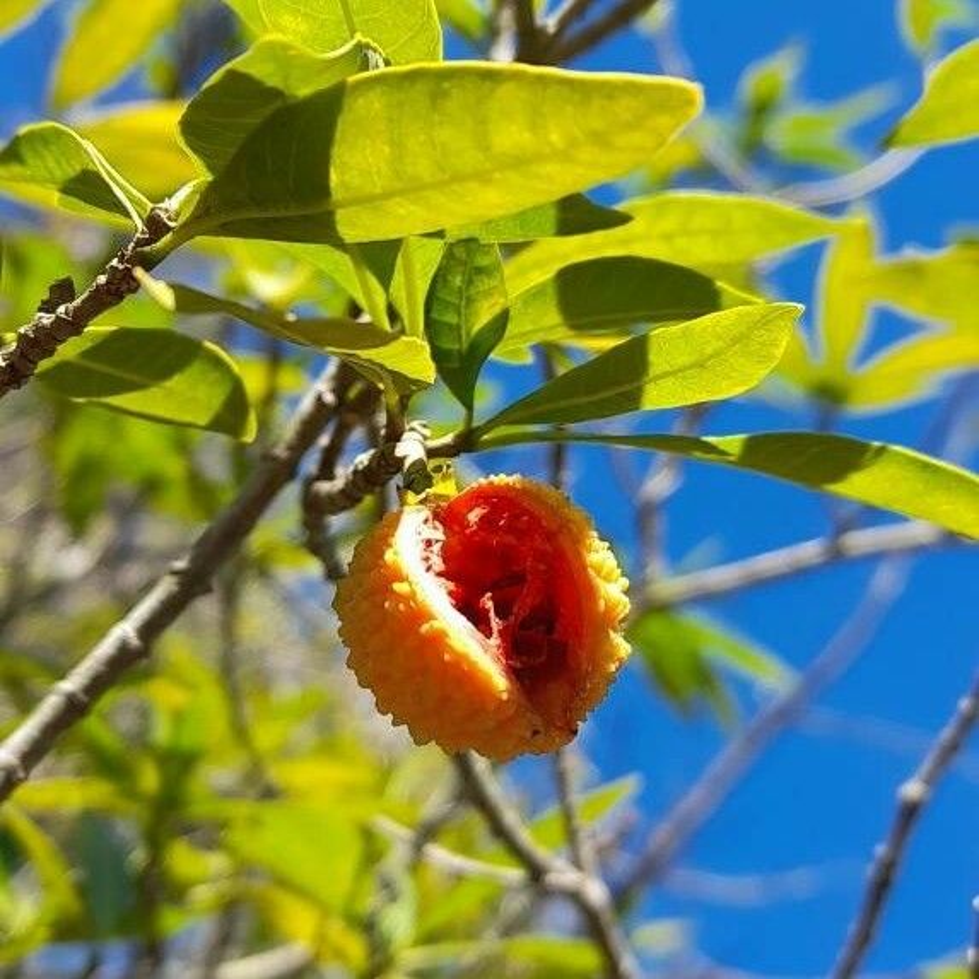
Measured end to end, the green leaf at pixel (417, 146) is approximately 0.066 m.
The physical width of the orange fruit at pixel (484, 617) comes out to 0.040 m.
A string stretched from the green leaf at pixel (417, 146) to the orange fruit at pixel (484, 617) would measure 0.078 m.
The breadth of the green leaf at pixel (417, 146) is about 0.020 m.
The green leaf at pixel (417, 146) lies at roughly 0.314 m from the camera.
